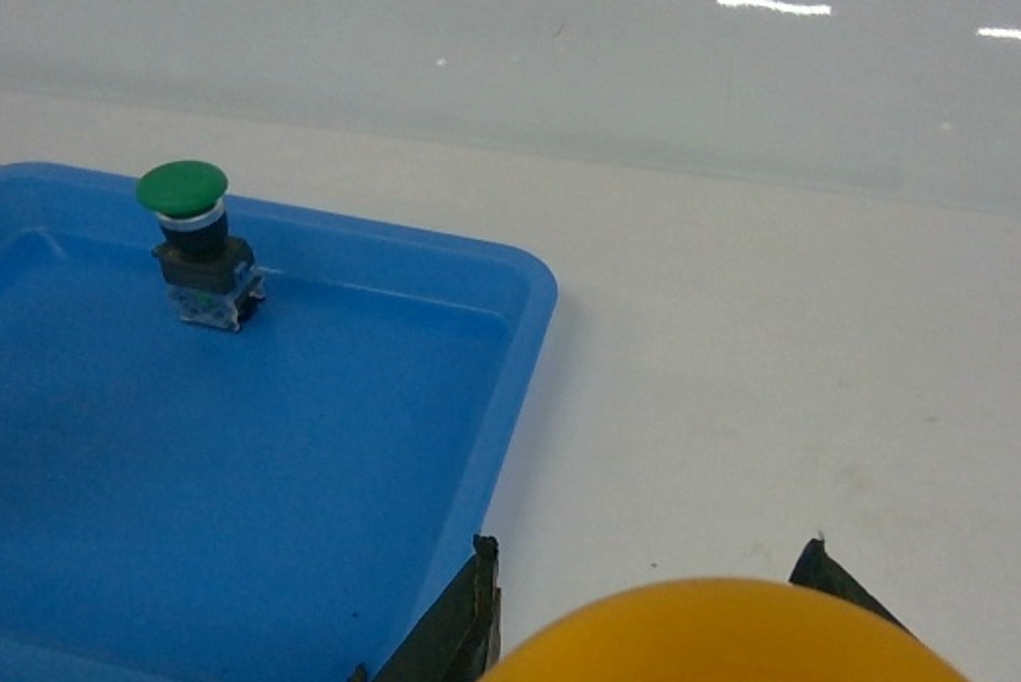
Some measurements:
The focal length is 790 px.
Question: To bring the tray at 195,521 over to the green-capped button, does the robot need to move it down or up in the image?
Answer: up

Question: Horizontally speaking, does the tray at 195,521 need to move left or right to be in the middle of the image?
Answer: right

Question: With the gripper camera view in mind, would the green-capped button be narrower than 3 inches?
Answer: yes

